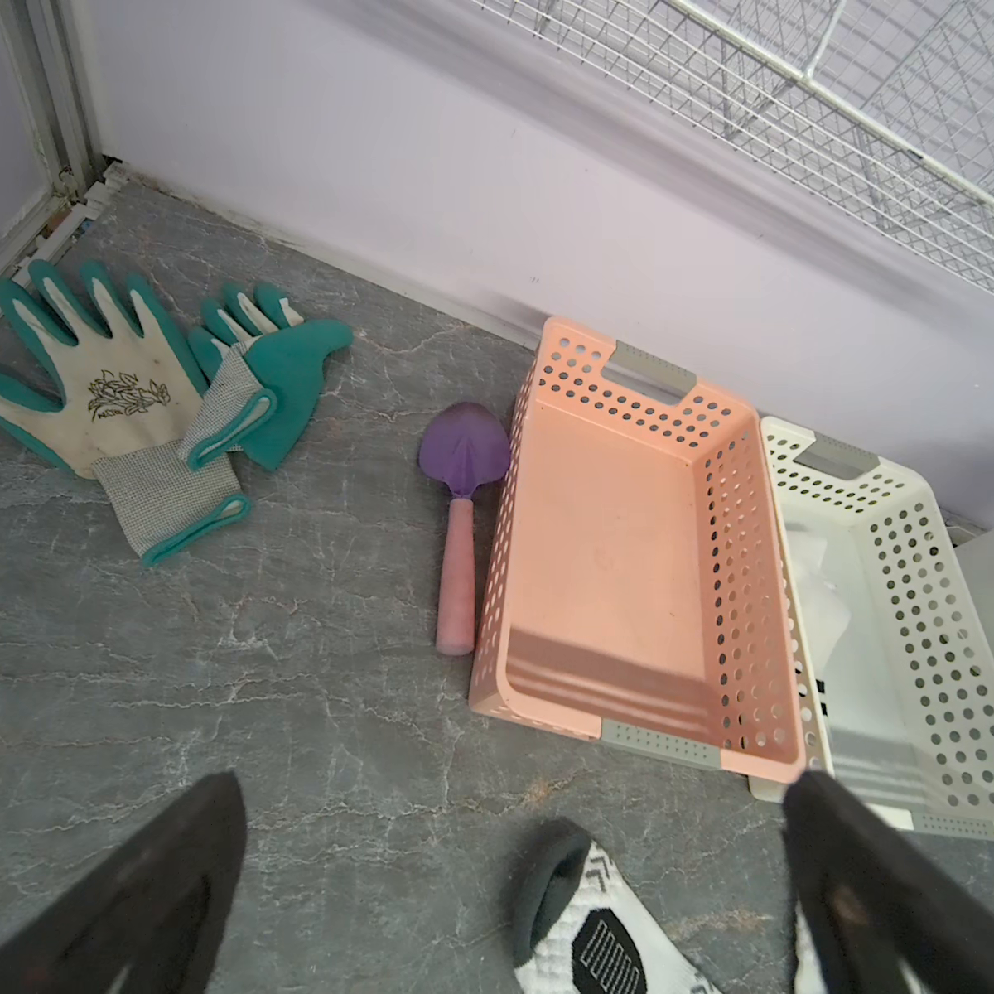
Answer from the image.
Does a move to the right take the gripper away from the purple trowel at <463, 481>?
A) No
B) Yes
B) Yes
Would the grey-toed sock at <597, 938> be too far away for the gripper fingertips to reach if they can move at most 20 inches in a straight line?
A) No
B) Yes
A) No
which way does the purple trowel at <463, 481> move in the image to get to the grey-toed sock at <597, 938>, up or down?
A) down
B) up
A) down
Does moving the gripper forward 30 inches result in the fingertips passing the purple trowel at <463, 481>?
A) No
B) Yes
B) Yes
